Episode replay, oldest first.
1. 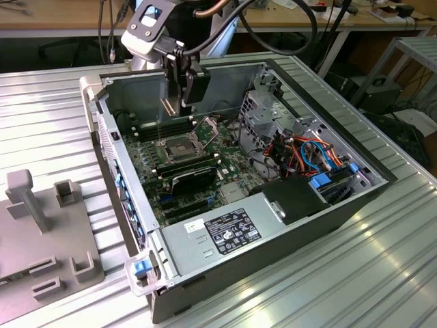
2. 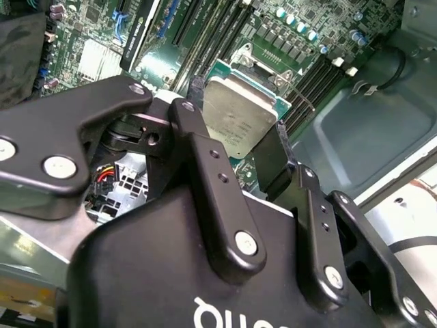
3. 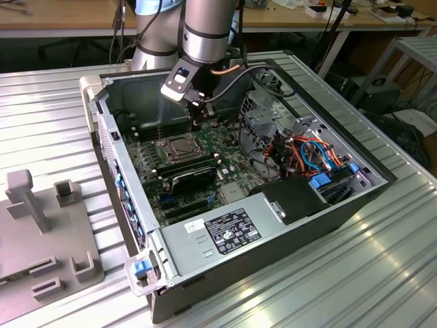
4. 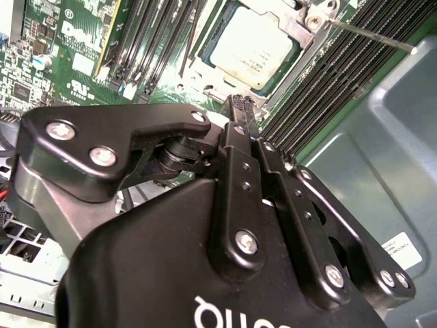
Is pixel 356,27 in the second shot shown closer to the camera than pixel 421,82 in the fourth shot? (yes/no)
no
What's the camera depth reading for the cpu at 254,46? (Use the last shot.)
about 17.1 cm
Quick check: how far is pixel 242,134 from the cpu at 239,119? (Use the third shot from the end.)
about 1.0 cm
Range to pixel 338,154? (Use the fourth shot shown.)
about 20.0 cm
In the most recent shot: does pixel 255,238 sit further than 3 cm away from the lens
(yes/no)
yes
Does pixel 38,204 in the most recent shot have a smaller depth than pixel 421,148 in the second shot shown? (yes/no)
yes
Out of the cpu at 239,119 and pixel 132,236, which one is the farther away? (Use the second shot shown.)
the cpu at 239,119
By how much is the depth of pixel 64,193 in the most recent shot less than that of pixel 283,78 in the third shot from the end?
23.3 cm
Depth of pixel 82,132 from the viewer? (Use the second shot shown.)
about 7.5 cm
